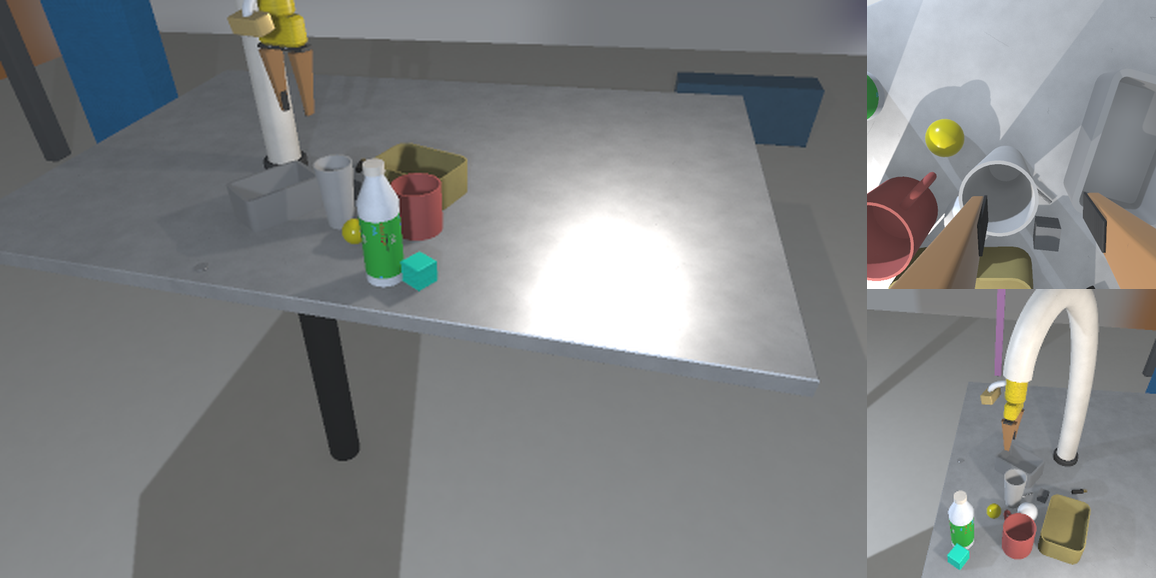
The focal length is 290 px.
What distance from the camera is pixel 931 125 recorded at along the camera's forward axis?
30.8 cm

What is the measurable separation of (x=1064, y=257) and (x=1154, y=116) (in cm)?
20.5

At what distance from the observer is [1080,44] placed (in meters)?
0.319

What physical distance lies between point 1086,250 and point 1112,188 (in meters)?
0.087

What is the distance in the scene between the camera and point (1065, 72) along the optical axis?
325mm

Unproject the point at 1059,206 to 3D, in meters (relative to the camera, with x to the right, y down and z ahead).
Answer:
(0.060, 0.077, 0.354)

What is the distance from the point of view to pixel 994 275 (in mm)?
310

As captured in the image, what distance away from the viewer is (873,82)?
317 mm

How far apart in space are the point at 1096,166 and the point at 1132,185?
50 millimetres

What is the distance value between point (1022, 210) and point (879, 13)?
26.5 centimetres

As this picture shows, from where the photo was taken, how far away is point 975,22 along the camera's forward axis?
1.043 ft

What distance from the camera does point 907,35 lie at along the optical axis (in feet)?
1.060

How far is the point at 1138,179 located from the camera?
13.44 inches

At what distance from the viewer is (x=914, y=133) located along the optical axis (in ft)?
1.126

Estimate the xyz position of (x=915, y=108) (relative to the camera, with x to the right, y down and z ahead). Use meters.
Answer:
(-0.113, -0.042, 0.338)

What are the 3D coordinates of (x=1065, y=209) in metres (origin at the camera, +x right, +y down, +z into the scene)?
(0.067, 0.080, 0.355)
